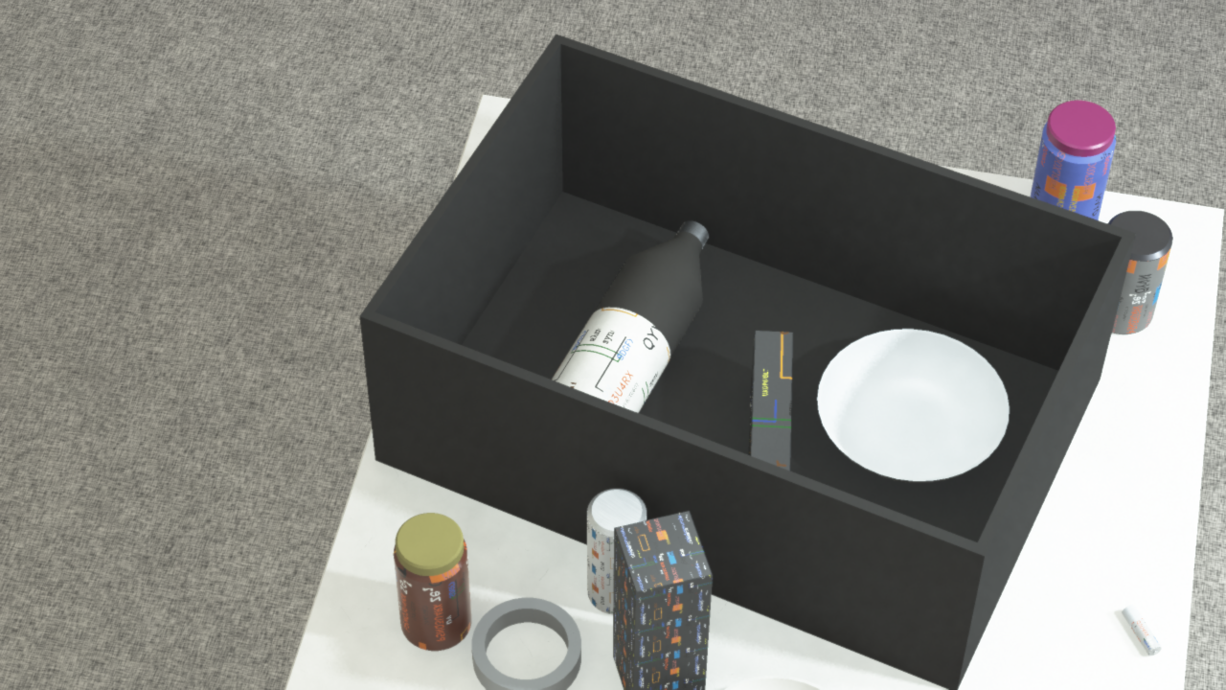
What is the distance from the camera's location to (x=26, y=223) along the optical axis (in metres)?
3.617

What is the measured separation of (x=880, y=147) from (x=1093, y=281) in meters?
0.238

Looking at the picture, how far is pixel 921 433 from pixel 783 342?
16.6cm

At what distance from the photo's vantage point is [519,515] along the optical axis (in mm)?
2504

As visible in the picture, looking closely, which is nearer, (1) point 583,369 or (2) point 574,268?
(1) point 583,369

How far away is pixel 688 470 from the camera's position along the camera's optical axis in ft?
7.618

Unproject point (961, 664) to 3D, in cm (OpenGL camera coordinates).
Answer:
(31.1, -28.5, -235.3)

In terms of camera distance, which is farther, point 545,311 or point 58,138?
point 58,138

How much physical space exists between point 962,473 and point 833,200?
0.301 m

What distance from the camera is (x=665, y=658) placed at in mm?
2304

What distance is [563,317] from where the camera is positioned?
2658mm

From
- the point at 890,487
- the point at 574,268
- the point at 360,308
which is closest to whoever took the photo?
the point at 890,487

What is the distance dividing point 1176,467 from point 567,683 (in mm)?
638

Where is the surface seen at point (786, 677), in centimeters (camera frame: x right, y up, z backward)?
(15.6, -29.8, -236.6)

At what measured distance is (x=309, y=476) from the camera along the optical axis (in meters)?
3.353

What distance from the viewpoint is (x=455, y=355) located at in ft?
7.722

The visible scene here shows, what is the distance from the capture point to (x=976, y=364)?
2577 millimetres
